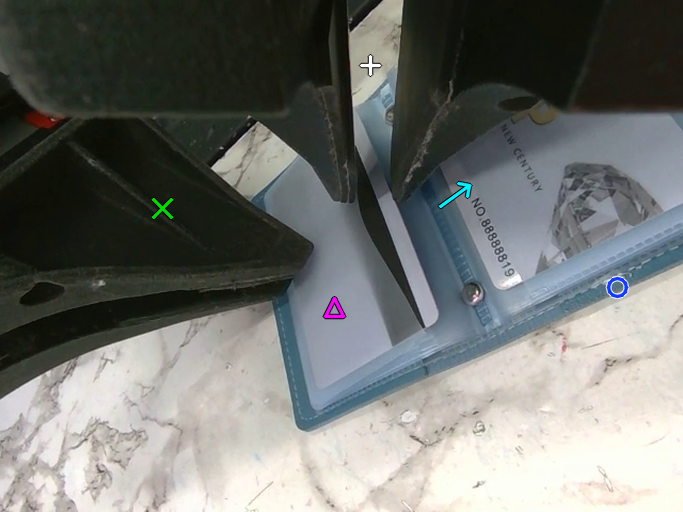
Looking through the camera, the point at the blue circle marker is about 4.4in away.
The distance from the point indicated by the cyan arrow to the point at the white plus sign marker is 2.9in.
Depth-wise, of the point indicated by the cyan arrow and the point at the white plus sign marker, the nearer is the point indicated by the cyan arrow.
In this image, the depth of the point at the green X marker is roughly 5.5in.
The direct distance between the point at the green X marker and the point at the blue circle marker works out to 5.0in.
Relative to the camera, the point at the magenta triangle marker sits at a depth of 6.5in.
